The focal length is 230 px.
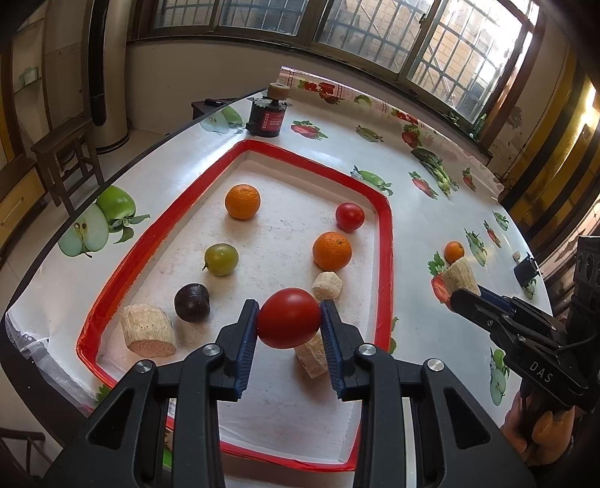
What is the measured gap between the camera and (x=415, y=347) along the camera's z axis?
0.192 m

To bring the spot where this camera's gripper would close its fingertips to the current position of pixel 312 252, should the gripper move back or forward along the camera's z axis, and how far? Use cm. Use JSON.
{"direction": "forward", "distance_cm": 8.2}

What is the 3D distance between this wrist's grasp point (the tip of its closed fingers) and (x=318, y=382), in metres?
0.075

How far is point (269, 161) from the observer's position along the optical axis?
29.4 cm

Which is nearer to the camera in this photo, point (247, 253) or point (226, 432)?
point (226, 432)

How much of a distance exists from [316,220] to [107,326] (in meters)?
0.229

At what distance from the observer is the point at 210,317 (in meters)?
0.163

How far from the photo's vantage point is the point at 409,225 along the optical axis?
1.026ft

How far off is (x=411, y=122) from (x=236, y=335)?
657 mm

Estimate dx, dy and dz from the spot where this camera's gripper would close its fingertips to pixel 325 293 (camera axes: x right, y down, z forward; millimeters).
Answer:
(31, 4, 54)

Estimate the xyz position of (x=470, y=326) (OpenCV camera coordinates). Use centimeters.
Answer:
(24.8, 10.8, 22.7)

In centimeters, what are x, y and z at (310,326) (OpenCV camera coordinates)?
(1.1, 3.9, 10.8)

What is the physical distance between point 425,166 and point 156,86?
185.9cm

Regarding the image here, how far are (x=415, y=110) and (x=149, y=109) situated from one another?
1.973 meters

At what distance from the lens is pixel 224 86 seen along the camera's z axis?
122.7 centimetres

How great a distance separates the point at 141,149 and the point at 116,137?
27.8cm

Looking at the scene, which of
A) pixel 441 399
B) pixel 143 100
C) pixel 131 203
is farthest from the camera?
pixel 143 100

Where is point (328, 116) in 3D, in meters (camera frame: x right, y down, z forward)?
(0.102, -0.329, 0.516)

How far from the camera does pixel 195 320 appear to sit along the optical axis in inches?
5.76

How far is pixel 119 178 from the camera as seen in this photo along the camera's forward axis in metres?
0.192

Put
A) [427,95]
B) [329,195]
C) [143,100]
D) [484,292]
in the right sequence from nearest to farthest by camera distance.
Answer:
[484,292]
[329,195]
[427,95]
[143,100]

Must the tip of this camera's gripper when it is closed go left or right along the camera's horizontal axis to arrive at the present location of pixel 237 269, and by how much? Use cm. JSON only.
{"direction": "left", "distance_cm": 4.4}

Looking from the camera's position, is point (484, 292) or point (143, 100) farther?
point (143, 100)

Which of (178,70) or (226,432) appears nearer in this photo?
(226,432)

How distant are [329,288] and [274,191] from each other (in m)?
0.142

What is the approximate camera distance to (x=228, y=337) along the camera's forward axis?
90 millimetres

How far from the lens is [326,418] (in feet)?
0.445
